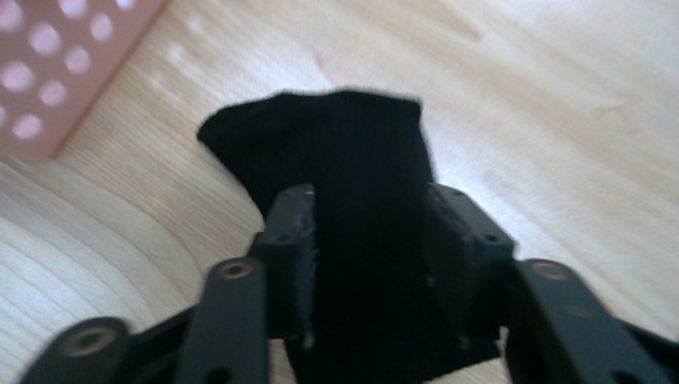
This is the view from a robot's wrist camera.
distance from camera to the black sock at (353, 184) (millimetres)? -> About 141 millimetres
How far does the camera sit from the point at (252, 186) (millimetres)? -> About 142 millimetres
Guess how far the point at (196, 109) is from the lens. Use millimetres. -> About 151 millimetres
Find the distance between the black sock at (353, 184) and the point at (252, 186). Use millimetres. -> About 41 millimetres
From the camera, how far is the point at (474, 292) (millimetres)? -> About 73 millimetres
